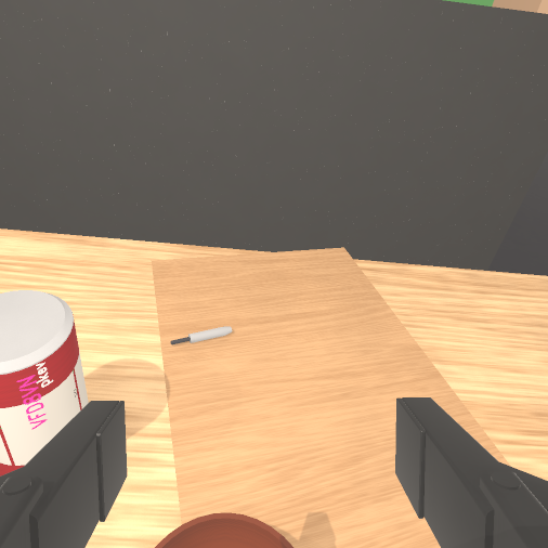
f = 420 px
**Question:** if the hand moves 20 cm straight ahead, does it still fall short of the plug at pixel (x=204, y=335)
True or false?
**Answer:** true

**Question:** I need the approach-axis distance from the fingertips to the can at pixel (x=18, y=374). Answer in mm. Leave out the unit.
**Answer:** 102

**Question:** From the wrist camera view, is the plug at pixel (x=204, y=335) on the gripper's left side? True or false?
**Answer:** true

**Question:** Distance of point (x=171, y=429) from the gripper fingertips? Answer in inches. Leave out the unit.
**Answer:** 9.4

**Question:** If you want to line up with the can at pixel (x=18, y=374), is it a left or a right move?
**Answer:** left

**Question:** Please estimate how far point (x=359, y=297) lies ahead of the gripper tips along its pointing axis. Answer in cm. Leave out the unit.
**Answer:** 37.0

